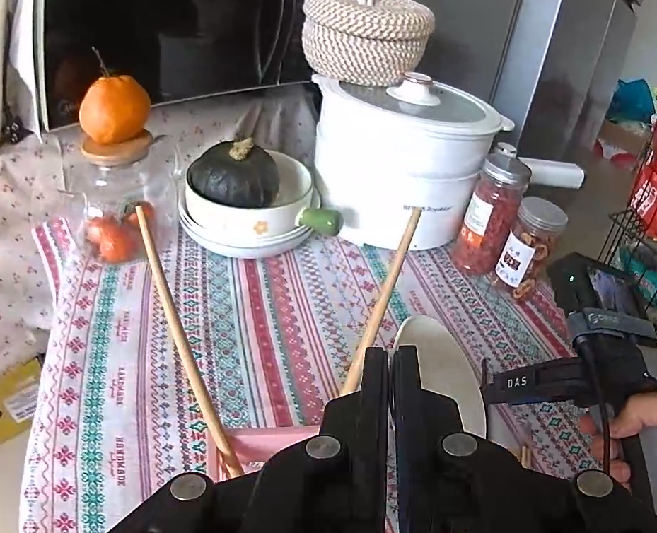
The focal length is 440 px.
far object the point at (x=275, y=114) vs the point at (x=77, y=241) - the point at (x=275, y=114)
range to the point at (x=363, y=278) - 508 millimeters
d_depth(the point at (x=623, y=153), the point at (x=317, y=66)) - 1747 millimeters
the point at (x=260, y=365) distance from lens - 388 millimeters
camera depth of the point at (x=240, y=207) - 465 millimeters
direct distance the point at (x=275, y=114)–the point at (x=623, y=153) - 2535 millimeters
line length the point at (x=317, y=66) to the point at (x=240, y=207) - 214 millimeters
